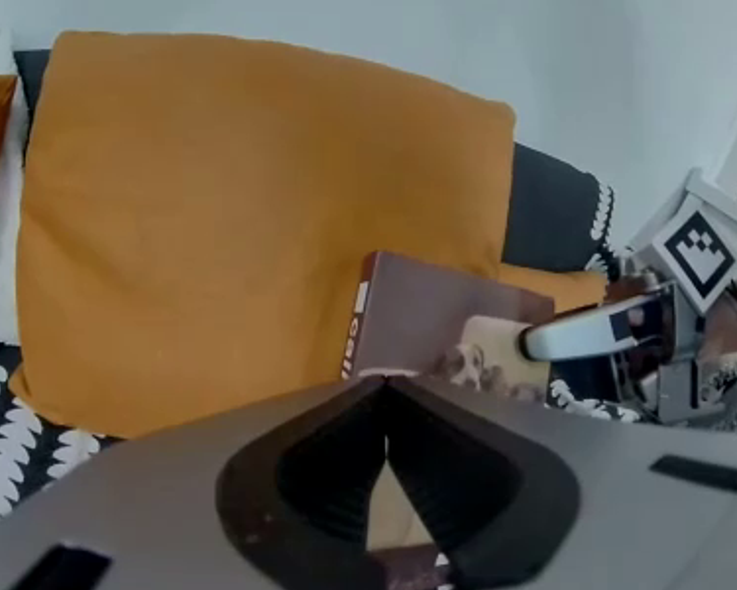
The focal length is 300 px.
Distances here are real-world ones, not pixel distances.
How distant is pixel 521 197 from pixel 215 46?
443mm

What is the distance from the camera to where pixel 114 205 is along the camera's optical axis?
17.7cm

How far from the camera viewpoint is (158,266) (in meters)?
0.19

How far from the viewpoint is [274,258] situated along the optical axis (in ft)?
0.68

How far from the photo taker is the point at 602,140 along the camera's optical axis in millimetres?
442

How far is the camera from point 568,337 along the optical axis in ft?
0.61

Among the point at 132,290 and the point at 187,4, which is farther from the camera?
the point at 187,4

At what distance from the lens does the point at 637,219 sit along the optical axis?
62.5cm

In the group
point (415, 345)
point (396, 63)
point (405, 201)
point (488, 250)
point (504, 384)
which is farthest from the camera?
point (396, 63)

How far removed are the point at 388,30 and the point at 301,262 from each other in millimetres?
328

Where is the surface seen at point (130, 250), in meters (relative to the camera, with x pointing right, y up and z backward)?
(-0.174, 0.025, -0.183)

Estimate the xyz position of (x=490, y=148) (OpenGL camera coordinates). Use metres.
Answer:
(0.128, 0.148, -0.268)

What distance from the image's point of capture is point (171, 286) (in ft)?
0.63

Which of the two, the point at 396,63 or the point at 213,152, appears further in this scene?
the point at 396,63

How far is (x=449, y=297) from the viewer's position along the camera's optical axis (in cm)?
19.7

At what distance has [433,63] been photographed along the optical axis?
322mm

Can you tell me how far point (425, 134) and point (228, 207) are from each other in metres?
0.18

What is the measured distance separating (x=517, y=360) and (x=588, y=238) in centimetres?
42.9

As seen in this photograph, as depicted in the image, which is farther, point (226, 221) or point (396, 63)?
point (396, 63)

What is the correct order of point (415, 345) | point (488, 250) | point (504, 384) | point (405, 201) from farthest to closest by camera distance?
point (488, 250) > point (405, 201) > point (504, 384) > point (415, 345)

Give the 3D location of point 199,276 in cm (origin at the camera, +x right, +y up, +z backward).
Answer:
(-12.0, 1.0, -19.6)

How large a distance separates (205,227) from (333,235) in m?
0.09

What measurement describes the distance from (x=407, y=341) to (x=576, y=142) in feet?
1.78
